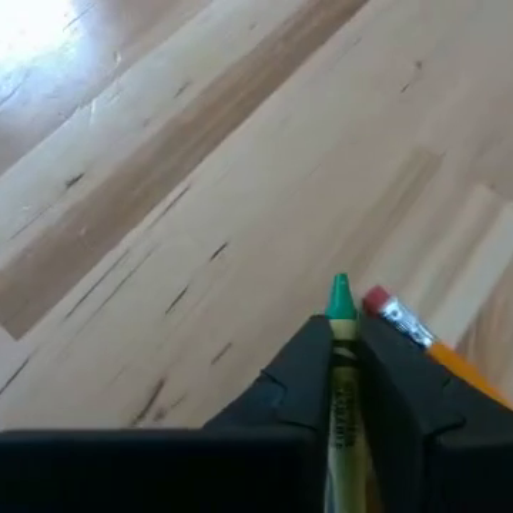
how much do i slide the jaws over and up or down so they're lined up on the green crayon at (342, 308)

1 mm to the left, 8 mm up.

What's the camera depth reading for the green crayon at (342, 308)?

Roughly 109 mm.

